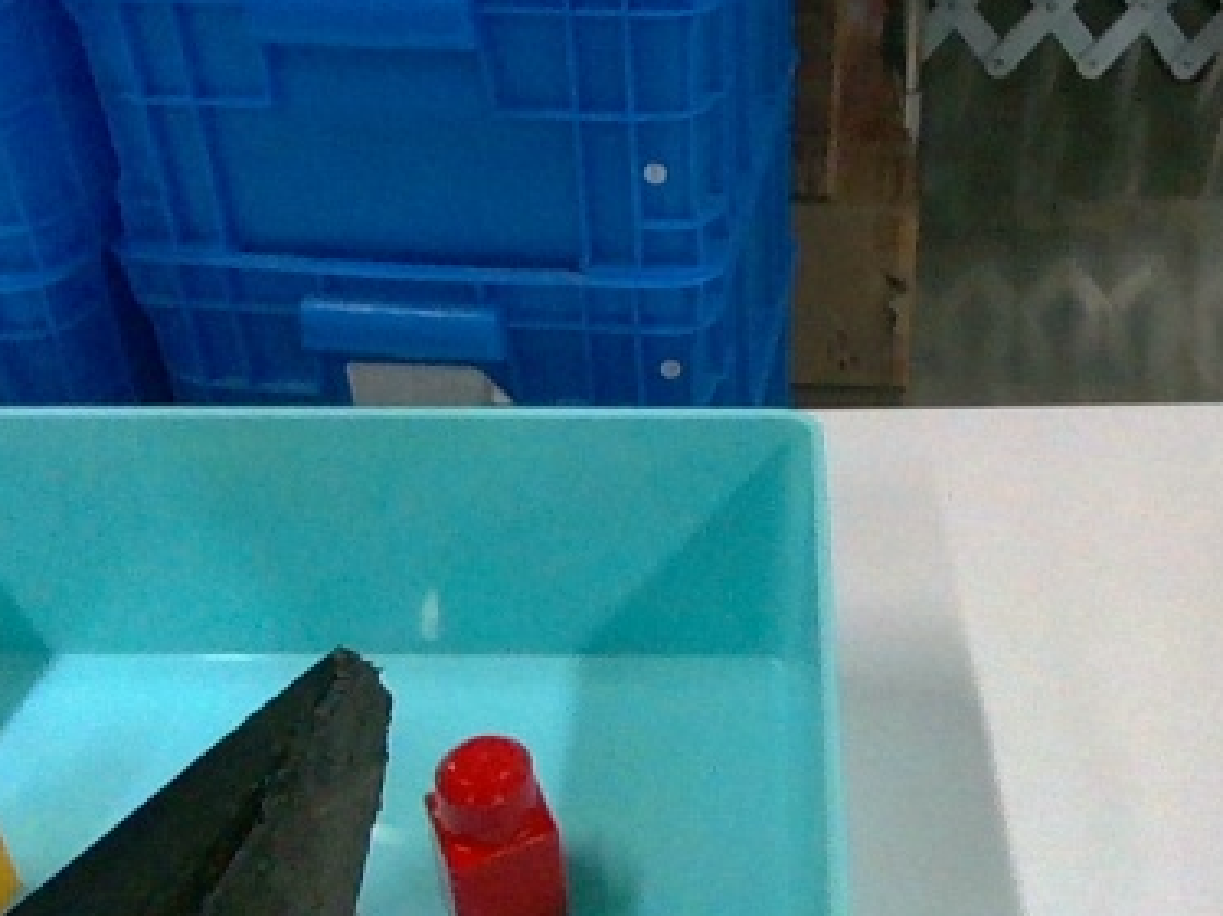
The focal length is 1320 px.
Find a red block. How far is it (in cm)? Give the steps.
Pixel: (492, 852)
Edge pixels: (442, 856), (556, 829)
Apparent size = √((556 - 442)² + (856 - 829)²) = 117 px
Real size ≈ 3.1 cm
Depth = focal length · real size / apparent size = 1320 · 3.1 / 117 = 35.0 cm
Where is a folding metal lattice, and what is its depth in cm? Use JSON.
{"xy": [1172, 1], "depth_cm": 151.6}
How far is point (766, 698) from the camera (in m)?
0.46
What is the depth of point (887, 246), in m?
1.09
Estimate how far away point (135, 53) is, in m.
0.62
